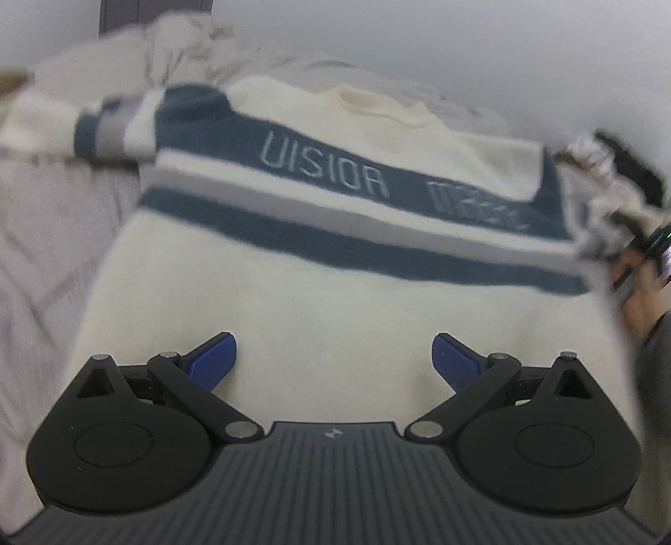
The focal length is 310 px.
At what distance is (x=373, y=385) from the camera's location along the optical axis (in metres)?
0.170

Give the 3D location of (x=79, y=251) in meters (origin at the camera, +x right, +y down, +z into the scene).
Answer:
(-0.205, -0.009, 0.196)

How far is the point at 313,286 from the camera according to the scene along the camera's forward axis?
20.6cm

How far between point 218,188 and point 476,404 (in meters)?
0.218

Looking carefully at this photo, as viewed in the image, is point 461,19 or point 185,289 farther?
point 461,19

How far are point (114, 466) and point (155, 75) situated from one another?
0.543 meters

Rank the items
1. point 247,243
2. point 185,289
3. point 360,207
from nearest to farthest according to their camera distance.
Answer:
point 185,289 < point 247,243 < point 360,207

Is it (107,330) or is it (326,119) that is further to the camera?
(326,119)

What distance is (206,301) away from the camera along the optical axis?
0.547 feet

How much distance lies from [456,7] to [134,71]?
3.128 ft

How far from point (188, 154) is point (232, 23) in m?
1.165

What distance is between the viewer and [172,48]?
17.05 inches

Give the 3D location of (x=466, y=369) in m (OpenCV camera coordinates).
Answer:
(0.050, 0.040, 0.106)

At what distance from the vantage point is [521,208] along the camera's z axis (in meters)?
0.386

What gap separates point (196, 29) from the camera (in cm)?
51.1

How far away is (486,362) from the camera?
96 mm

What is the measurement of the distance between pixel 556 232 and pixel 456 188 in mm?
179

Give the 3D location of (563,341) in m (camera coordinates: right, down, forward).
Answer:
(0.227, 0.077, 0.239)

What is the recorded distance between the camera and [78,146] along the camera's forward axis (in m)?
0.234

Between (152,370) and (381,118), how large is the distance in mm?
439

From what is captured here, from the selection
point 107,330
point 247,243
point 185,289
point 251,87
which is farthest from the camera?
point 251,87

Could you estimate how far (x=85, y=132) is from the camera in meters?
0.232

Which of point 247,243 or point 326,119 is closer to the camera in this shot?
point 247,243
